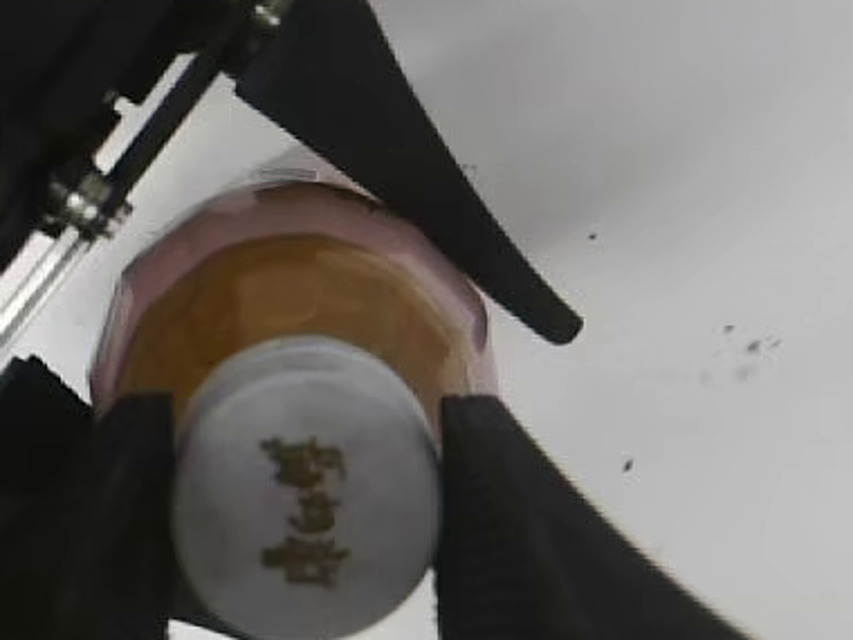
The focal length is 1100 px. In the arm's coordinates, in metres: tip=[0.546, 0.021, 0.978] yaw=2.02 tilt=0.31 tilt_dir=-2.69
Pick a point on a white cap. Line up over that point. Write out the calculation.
White cap: pixel (308, 486)
Where the gripper would land: (311, 478)
Gap right in the image ≈ -0.001 m
Gap up in the image ≈ 0.003 m
Image right, in the arm's axes = (cos(yaw), sin(yaw)) = (cos(2.02), sin(2.02)) = (-0.434, 0.901)
Image up, in the arm's axes = (-sin(yaw), cos(yaw)) = (-0.901, -0.434)
Move = gap right × image right + gap up × image up = -0.001 × (-0.434, 0.901) + 0.003 × (-0.901, -0.434) = (-0.002, -0.002) m
Target = tip + move = (0.546, 0.021) + (-0.002, -0.002) = (0.544, 0.019) m
Distance to move = √((-0.002)² + (-0.002)²) = 0.003 m
Lined up to begin with (within 0.02 m)? 0.003 < 0.02, so yes
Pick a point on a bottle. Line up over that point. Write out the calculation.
Bottle: pixel (353, 317)
Where the gripper would land: (311, 478)
Gap right in the image ≈ 0.005 m
Gap up in the image ≈ 0.014 m
Image right, in the arm's axes = (cos(yaw), sin(yaw)) = (cos(2.02), sin(2.02)) = (-0.434, 0.901)
Image up, in the arm's axes = (-sin(yaw), cos(yaw)) = (-0.901, -0.434)
Move = gap right × image right + gap up × image up = 0.005 × (-0.434, 0.901) + 0.014 × (-0.901, -0.434) = (-0.015, -0.002) m
Target = tip + move = (0.546, 0.021) + (-0.015, -0.002) = (0.531, 0.019) m
Distance to move = √((-0.015)² + (-0.002)²) = 0.015 m
Lined up to begin with (within 0.02 m)? 0.015 < 0.02, so yes
